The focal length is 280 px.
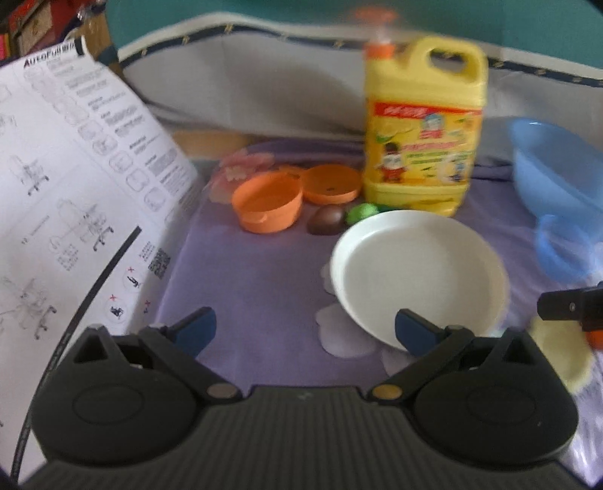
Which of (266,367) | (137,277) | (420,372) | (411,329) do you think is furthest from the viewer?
(137,277)

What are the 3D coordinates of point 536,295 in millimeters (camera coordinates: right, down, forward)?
(263, 61, 231)

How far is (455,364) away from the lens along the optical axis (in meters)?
0.072

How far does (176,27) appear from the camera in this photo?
1.148 feet

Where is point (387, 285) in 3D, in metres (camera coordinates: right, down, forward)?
(0.086, 0.045, 0.274)

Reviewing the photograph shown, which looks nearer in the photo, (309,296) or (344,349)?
(344,349)

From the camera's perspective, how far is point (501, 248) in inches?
11.37

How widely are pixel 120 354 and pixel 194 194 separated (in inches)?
18.40

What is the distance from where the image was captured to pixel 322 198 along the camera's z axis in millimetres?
368

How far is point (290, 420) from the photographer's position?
0.166 ft

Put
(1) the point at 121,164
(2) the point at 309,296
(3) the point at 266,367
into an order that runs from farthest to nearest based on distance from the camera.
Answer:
(1) the point at 121,164 > (2) the point at 309,296 > (3) the point at 266,367

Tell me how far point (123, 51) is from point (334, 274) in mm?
584

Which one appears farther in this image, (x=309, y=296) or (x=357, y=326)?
(x=309, y=296)

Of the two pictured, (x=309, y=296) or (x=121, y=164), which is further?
(x=121, y=164)

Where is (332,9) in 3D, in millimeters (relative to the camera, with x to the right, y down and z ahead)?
(47, -378, 337)

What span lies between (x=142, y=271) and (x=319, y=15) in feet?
1.569

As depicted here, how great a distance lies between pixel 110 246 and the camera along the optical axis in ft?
0.972

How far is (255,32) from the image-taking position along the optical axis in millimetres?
350

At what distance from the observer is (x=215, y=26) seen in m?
0.342

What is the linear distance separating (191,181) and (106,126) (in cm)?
20.0

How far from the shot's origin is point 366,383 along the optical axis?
0.666 feet

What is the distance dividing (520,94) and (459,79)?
0.253m

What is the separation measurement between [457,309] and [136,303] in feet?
1.194
